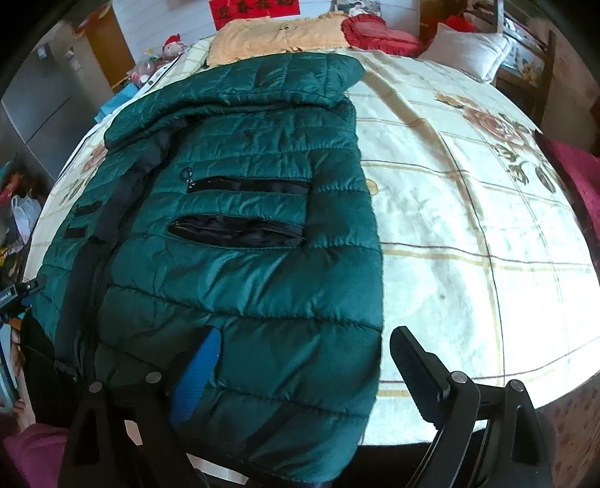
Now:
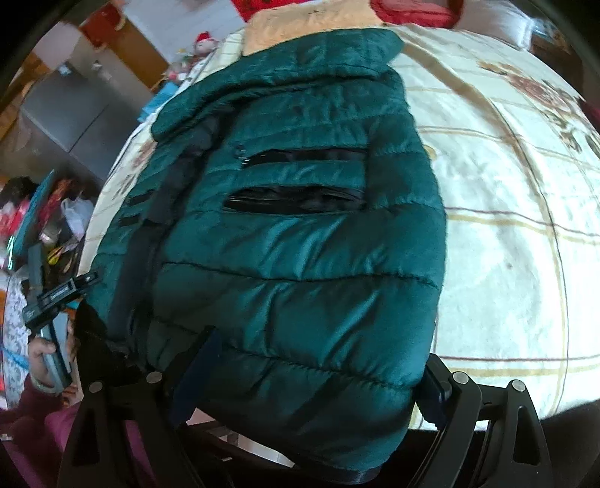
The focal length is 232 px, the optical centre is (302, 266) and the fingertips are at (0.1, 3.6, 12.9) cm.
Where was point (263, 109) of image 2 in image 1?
[215, 129]
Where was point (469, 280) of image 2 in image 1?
[402, 311]
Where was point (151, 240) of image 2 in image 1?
[97, 259]
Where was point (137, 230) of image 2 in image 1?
[83, 245]
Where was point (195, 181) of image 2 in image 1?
[143, 200]
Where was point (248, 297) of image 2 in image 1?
[193, 329]
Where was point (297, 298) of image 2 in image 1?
[243, 335]
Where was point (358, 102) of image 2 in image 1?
[308, 133]
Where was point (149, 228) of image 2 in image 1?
[95, 245]
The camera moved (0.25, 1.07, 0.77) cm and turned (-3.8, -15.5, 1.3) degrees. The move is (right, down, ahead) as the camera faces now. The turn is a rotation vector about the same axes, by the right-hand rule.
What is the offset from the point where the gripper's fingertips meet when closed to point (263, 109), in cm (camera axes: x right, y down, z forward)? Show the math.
In image 1: (215, 129)
Lens distortion: too large to triangulate
Estimated depth ≈ 22.0 cm
Right of the camera ≈ -4.5 cm
Down from the camera ≈ -18.2 cm
Offset = (right, down, depth) - fingertips = (-4.5, -18.2, 22.0) - (0.1, 3.6, 12.9) = (-4.6, -21.8, 9.1) cm
Between the fingers? no
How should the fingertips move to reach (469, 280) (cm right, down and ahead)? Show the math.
In image 1: (402, 311)
Lens distortion: too large to triangulate
Estimated depth ≈ 11.0 cm
Right of the camera ≈ 9.8 cm
Down from the camera ≈ 0.8 cm
Offset = (right, down, depth) - fingertips = (9.8, 0.8, 11.0) - (0.1, 3.6, 12.9) = (9.7, -2.8, -1.9) cm
Between the fingers? no
